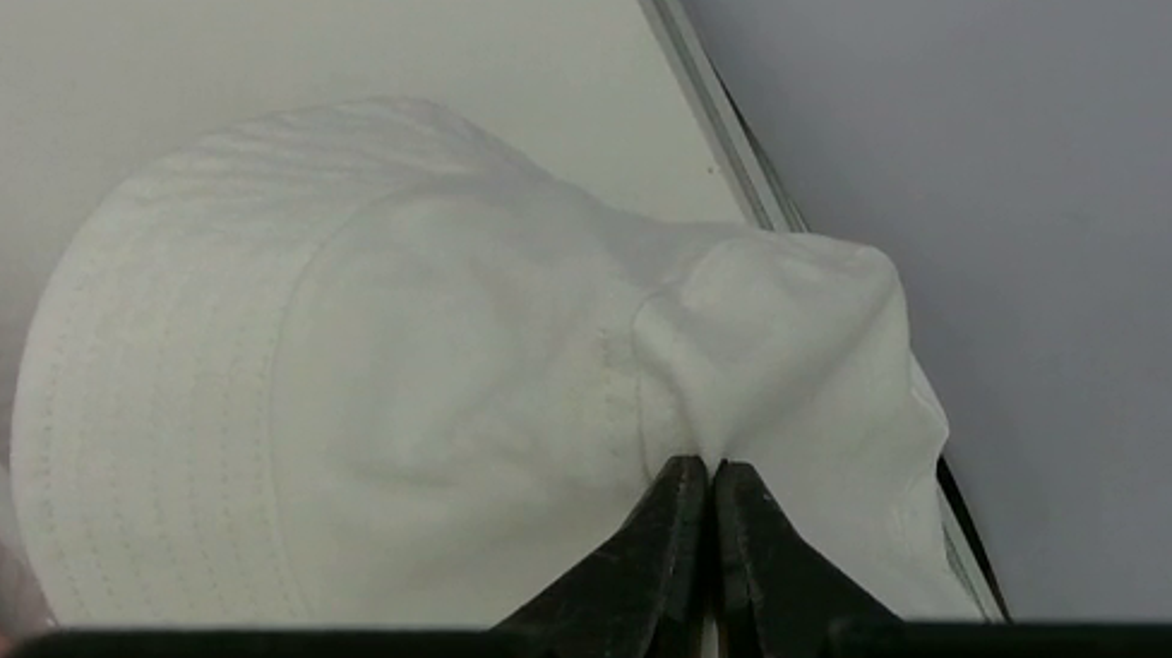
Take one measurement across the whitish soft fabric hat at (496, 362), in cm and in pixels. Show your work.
Real span ≈ 16.3 cm
Edge pixels: (25, 362), (911, 362)
Span in pixels = 911 - 25 = 886 px
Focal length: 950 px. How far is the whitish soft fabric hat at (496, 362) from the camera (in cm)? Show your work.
Distance from the camera = focal length * real span / span in pixels = 950 * 16.3 / 886 = 17.5 cm
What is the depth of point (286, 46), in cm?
48.4
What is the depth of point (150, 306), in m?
0.183
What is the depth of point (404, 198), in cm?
19.8
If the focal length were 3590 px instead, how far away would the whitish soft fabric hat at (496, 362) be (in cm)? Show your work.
Distance from the camera = focal length * real span / span in pixels = 3590 * 16.3 / 886 = 66.0 cm
